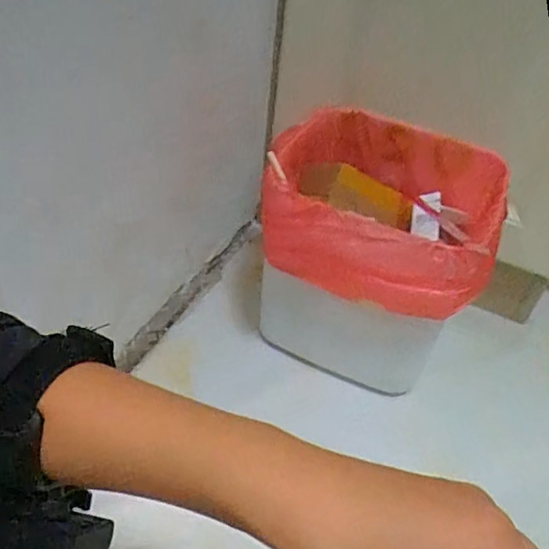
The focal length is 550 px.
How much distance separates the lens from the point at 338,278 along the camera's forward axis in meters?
0.53

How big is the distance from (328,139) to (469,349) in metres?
0.32

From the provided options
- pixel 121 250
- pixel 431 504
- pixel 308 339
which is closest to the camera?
pixel 431 504

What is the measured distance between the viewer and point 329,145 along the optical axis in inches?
24.38

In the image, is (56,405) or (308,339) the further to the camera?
(308,339)

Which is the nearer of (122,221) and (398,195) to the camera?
(122,221)

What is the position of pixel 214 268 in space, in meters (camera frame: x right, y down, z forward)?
(-0.082, -0.008, 0.753)

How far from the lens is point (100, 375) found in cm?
22.1

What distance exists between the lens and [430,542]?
0.19 m

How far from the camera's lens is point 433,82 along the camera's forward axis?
0.79 m

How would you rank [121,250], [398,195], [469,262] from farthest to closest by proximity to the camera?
[398,195] > [121,250] > [469,262]

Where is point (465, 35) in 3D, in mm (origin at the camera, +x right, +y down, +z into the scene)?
(256, -320, 741)

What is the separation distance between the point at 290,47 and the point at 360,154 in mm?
158

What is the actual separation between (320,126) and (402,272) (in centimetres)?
20.0

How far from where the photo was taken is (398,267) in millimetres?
497

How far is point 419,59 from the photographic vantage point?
0.76 meters

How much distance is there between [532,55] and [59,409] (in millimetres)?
808

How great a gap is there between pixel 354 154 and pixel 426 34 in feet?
0.74

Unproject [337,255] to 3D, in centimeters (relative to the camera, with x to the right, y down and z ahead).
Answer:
(5.7, -1.7, 50.4)

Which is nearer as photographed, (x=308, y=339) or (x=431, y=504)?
(x=431, y=504)

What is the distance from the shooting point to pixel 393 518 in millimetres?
192

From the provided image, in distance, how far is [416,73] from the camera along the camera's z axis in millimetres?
776
